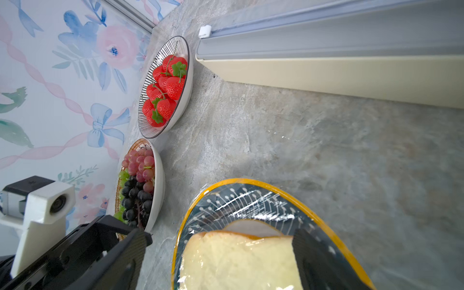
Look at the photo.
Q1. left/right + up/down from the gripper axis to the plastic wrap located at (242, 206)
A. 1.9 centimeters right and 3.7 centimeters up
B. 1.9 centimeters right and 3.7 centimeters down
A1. B. 1.9 centimeters right and 3.7 centimeters down

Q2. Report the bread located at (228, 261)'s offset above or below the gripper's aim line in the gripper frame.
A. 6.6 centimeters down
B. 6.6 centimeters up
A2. A. 6.6 centimeters down

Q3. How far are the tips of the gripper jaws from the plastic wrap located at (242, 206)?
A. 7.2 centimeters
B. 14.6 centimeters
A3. A. 7.2 centimeters

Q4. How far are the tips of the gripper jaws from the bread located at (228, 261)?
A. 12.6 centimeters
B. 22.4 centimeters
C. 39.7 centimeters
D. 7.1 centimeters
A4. D. 7.1 centimeters

